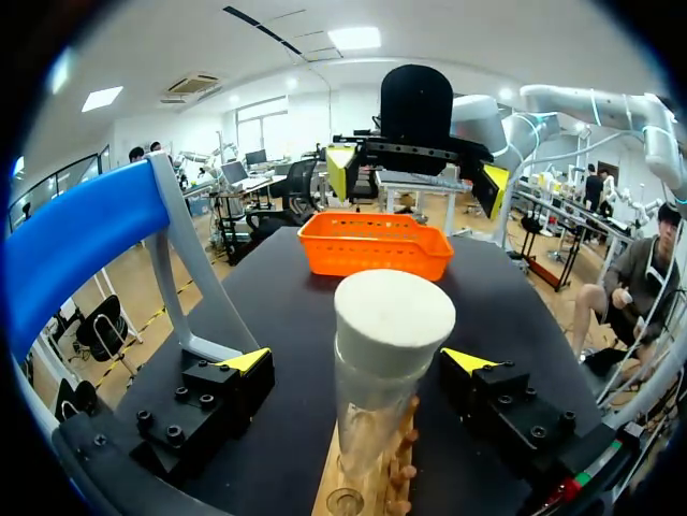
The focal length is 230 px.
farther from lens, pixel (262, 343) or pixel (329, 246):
pixel (329, 246)
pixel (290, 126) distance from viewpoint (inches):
177.9
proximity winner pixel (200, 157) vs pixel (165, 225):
pixel (165, 225)
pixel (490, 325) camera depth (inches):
12.5
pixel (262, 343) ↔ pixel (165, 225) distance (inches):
8.4
